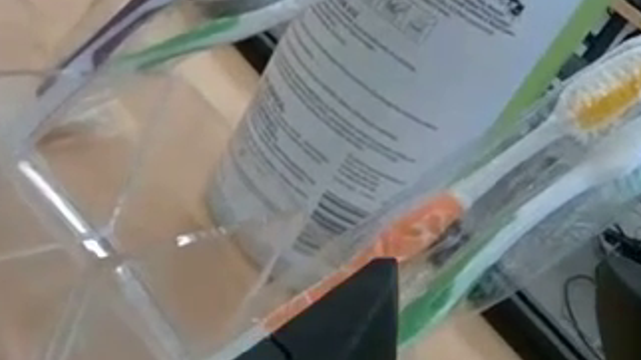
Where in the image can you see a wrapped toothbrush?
(562,160)

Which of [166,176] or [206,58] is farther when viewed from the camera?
[206,58]

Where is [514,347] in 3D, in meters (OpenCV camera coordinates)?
(0.100, 0.086, 0.320)

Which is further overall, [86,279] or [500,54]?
[86,279]

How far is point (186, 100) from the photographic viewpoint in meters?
0.365

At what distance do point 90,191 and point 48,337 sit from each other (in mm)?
74

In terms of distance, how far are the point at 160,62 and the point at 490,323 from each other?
0.218m

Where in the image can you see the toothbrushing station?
[14, 199]

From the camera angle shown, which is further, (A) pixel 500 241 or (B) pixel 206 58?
(B) pixel 206 58

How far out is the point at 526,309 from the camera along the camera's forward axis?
320 mm

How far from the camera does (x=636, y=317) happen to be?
8.3 cm

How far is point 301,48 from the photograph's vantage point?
0.249 metres

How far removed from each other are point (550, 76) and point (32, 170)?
0.207m

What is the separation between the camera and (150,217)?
285 mm

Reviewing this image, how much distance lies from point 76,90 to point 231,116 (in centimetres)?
17.6

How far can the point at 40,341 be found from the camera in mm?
223

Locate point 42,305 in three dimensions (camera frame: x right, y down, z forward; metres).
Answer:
(-0.090, 0.042, 0.233)

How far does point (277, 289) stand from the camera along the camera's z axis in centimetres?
28.0

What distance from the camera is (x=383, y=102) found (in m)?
0.232
